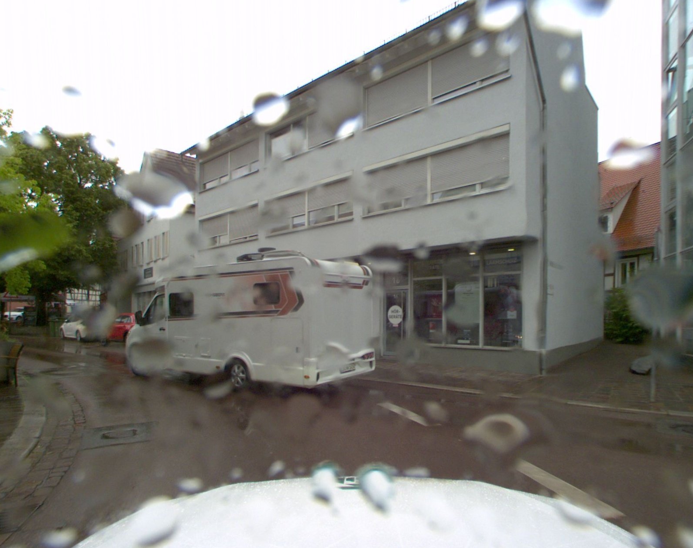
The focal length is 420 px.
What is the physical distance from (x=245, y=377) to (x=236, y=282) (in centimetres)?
190

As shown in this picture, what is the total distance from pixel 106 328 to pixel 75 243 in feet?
26.3

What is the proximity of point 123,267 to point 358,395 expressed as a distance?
2776 cm

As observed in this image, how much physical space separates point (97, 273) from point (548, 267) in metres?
25.7

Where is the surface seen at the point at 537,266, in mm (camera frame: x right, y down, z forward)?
(4859, -169, 10854)

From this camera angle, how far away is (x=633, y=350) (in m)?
14.9

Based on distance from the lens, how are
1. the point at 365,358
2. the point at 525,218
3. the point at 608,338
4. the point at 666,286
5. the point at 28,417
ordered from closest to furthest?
the point at 28,417
the point at 365,358
the point at 525,218
the point at 666,286
the point at 608,338

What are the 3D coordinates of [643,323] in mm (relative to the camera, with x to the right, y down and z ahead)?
(12439, 2076, 17584)

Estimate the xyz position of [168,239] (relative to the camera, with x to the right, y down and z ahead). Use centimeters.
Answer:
(-983, -179, 2370)

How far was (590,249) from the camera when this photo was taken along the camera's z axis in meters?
15.4

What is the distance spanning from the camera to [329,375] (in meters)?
7.31

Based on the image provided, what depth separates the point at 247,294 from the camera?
841cm

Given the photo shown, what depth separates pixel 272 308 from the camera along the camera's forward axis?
805 centimetres

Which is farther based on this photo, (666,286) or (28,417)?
(666,286)

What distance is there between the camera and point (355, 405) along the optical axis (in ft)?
26.1

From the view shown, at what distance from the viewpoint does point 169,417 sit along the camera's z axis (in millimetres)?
9675

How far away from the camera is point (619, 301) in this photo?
1865 cm

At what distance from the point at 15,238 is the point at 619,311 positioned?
69.8 ft

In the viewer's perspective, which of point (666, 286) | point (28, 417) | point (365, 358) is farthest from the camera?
point (666, 286)

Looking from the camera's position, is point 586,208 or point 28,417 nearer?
point 28,417

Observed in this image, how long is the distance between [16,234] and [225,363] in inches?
250

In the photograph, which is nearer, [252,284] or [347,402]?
[347,402]

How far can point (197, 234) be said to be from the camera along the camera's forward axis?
20.5m
